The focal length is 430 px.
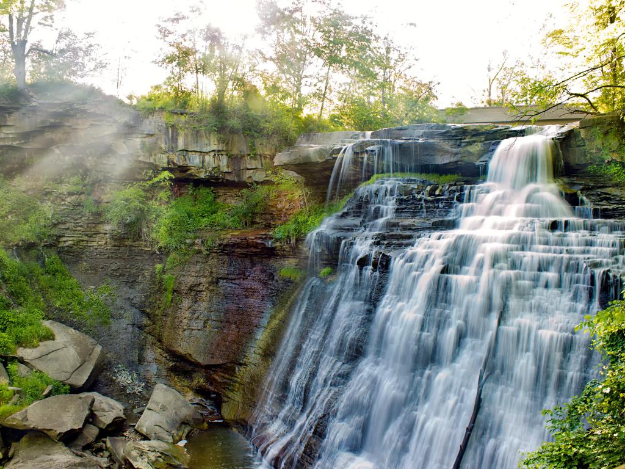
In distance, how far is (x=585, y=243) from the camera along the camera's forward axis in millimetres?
9023

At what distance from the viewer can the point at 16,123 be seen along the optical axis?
1652cm

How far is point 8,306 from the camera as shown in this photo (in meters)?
13.3

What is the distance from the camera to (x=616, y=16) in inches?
448

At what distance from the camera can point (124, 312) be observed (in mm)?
15312

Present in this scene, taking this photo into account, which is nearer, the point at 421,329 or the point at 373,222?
the point at 421,329

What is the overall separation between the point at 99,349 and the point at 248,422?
542cm

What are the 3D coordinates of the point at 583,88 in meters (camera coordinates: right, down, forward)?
(8.97, -4.83, 14.34)

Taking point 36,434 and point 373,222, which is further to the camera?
point 373,222

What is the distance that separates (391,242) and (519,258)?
3.33 m

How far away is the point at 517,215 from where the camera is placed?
37.3 ft

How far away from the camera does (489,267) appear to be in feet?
30.1

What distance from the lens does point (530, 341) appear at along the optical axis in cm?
777

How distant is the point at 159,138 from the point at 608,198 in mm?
15736

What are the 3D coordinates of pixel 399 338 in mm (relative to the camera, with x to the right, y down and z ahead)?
(1919, 2296, 9578)

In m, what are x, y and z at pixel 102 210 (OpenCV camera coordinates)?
(-8.24, -0.92, 17.02)

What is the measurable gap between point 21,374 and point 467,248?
1180 cm

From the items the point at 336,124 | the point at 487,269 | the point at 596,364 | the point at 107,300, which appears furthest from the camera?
the point at 336,124

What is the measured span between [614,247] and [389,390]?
538 centimetres

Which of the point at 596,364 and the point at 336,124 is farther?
the point at 336,124

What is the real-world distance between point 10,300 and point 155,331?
4443 millimetres

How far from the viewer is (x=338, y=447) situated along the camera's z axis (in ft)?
29.5

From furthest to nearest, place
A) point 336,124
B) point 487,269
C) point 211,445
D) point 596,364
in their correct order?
point 336,124 → point 211,445 → point 487,269 → point 596,364
